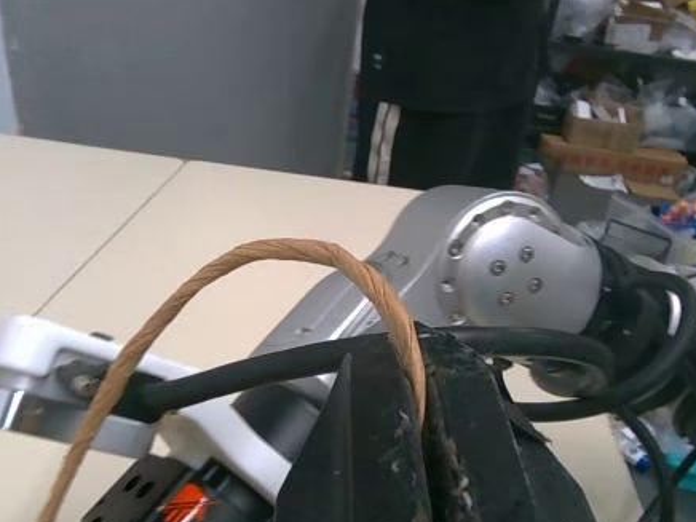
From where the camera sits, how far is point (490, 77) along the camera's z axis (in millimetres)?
924

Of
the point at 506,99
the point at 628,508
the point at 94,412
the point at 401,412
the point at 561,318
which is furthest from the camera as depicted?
the point at 506,99

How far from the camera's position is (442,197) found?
0.218 metres

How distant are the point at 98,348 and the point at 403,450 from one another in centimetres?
9.7

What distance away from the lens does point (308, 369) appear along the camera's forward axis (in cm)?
12.3

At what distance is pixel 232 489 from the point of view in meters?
0.146

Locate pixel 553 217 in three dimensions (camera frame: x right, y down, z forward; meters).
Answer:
(0.069, -0.014, 0.211)

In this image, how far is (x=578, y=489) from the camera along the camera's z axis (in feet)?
0.212

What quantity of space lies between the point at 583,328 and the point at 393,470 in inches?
7.11

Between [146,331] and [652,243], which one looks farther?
[652,243]

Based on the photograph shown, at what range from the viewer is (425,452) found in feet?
0.221

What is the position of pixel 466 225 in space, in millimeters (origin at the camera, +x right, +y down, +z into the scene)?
(37, -11, 199)

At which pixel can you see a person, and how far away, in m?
[484, 47], 0.910 m

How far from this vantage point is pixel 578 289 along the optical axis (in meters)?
0.214

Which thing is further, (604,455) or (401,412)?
(604,455)

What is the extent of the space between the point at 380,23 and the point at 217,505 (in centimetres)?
88.7

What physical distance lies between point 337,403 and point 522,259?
0.485 feet

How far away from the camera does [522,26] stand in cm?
91.3
